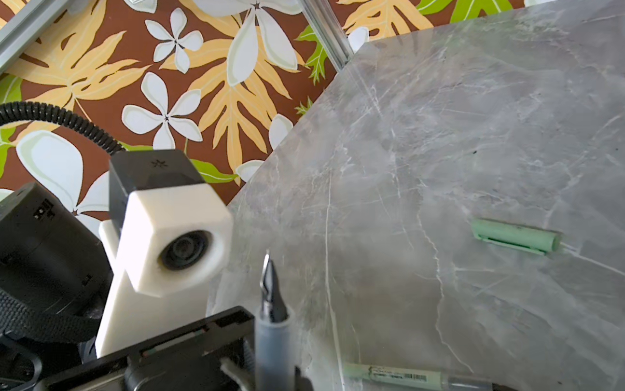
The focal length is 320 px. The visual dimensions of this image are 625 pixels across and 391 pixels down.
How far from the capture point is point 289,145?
0.627m

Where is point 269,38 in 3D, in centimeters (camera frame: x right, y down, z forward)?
(-9.3, -29.9, 68.0)

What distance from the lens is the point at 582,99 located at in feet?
1.105

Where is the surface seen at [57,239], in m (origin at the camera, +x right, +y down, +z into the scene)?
(-0.136, 0.022, 0.154)

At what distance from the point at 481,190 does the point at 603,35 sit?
7.57 inches

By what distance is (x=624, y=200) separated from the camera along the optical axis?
26.3 cm

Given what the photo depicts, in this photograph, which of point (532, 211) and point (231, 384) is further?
point (532, 211)

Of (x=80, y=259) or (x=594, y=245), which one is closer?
(x=80, y=259)

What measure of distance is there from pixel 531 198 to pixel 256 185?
0.418 metres

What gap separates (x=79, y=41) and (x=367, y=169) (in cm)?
49.1

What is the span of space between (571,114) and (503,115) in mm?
57

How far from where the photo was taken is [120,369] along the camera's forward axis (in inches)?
4.80

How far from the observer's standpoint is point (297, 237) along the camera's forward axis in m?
0.440

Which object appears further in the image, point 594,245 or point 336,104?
point 336,104

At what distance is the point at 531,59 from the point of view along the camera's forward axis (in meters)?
0.407

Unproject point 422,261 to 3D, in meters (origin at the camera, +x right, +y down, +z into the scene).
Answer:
(0.098, 0.059, 0.315)

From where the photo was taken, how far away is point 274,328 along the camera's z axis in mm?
79

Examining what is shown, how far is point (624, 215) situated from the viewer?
0.257 m

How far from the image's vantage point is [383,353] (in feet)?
0.917

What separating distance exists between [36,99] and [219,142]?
313 millimetres

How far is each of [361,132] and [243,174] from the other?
30.1cm

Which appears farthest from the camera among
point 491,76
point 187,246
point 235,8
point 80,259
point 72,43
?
point 235,8

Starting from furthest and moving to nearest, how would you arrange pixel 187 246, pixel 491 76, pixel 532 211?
pixel 491 76, pixel 532 211, pixel 187 246
